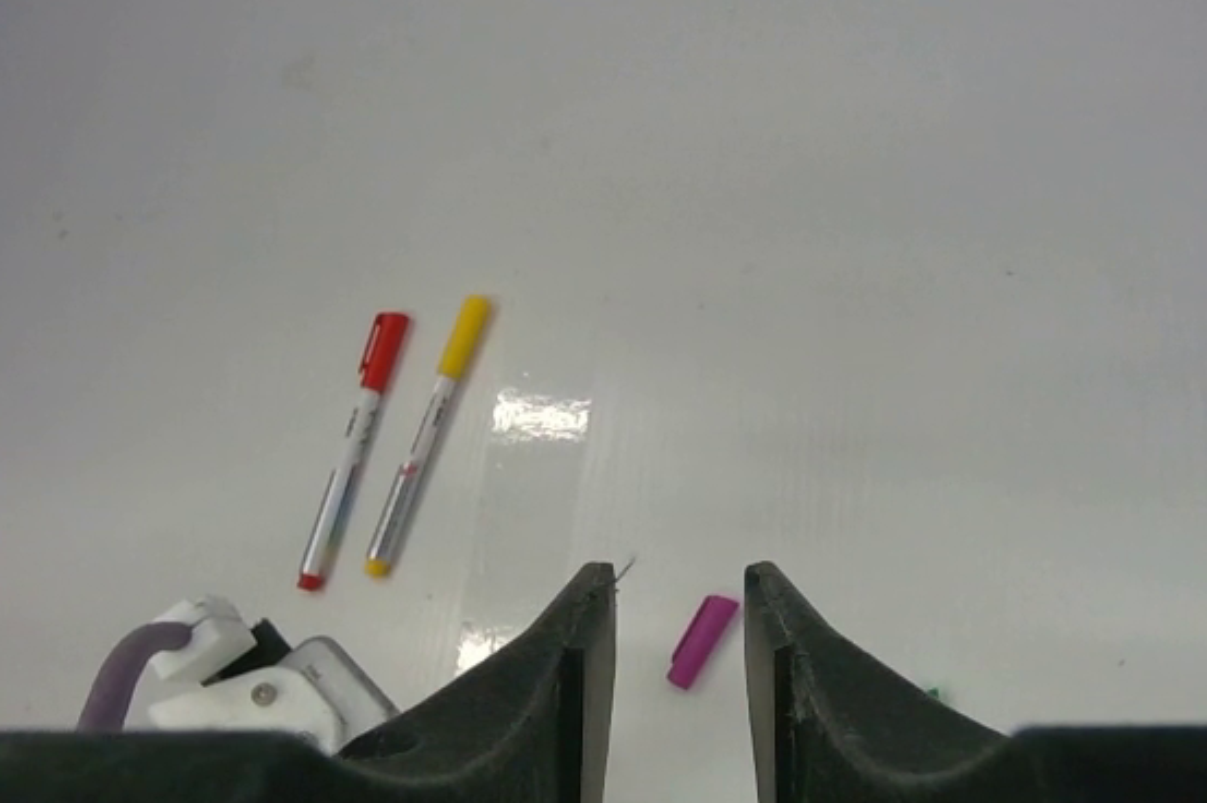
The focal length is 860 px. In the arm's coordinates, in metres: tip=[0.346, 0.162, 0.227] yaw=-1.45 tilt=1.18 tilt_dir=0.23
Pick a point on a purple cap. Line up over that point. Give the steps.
Purple cap: pixel (716, 614)
Spot straight below the gripper: (820, 663)
Offset right in the image ≈ -0.041 m
Offset up in the image ≈ 0.020 m
Image right, in the arm's axes = (cos(yaw), sin(yaw)) = (cos(-1.45), sin(-1.45)) = (0.121, -0.993)
Image up, in the arm's axes = (-sin(yaw), cos(yaw)) = (0.993, 0.121)
Move = offset right × image right + offset up × image up = -0.041 × (0.121, -0.993) + 0.020 × (0.993, 0.121) = (0.015, 0.043) m
New position = tip + move = (0.346, 0.162) + (0.015, 0.043) = (0.361, 0.205) m
Distance to move = √(0.015² + 0.043²) = 0.046 m
Lined up already (within 0.02 m)? 0.046 ≥ 0.02, so no
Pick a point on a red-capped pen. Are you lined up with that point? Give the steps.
Red-capped pen: pixel (387, 334)
Spot straight below the gripper: (820, 663)
Offset right in the image ≈ -0.203 m
Offset up in the image ≈ 0.162 m
Image right, in the arm's axes = (cos(yaw), sin(yaw)) = (cos(-1.45), sin(-1.45)) = (0.121, -0.993)
Image up, in the arm's axes = (-sin(yaw), cos(yaw)) = (0.993, 0.121)
Move = offset right × image right + offset up × image up = -0.203 × (0.121, -0.993) + 0.162 × (0.993, 0.121) = (0.136, 0.221) m
New position = tip + move = (0.346, 0.162) + (0.136, 0.221) = (0.482, 0.383) m
Distance to move = √(0.136² + 0.221²) = 0.259 m
Lined up (within 0.02 m)? 0.259 ≥ 0.02, so no
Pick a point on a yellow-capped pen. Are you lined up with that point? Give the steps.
Yellow-capped pen: pixel (474, 315)
Spot straight below the gripper: (820, 663)
Offset right in the image ≈ -0.158 m
Offset up in the image ≈ 0.167 m
Image right, in the arm's axes = (cos(yaw), sin(yaw)) = (cos(-1.45), sin(-1.45)) = (0.121, -0.993)
Image up, in the arm's axes = (-sin(yaw), cos(yaw)) = (0.993, 0.121)
Move = offset right × image right + offset up × image up = -0.158 × (0.121, -0.993) + 0.167 × (0.993, 0.121) = (0.147, 0.177) m
New position = tip + move = (0.346, 0.162) + (0.147, 0.177) = (0.493, 0.339) m
Distance to move = √(0.147² + 0.177²) = 0.230 m
Lined up (within 0.02 m)? 0.230 ≥ 0.02, so no
